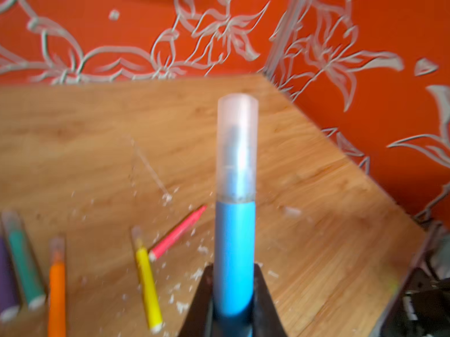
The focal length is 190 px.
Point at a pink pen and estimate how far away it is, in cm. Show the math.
Position in the image: (158, 250)
Edge pixels: (149, 258), (206, 207)
Size in pixels = sqrt((206 - 149)**2 + (258 - 207)**2) = 76 px
Real size ~ 11.9 cm
Depth = focal length * real size / size in pixels = 190 * 11.9 / 76 = 29.8 cm
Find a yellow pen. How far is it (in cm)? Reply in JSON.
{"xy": [141, 253], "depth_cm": 28.3}
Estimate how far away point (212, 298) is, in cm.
7.0
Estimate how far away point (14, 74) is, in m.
0.427
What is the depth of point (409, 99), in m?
0.519
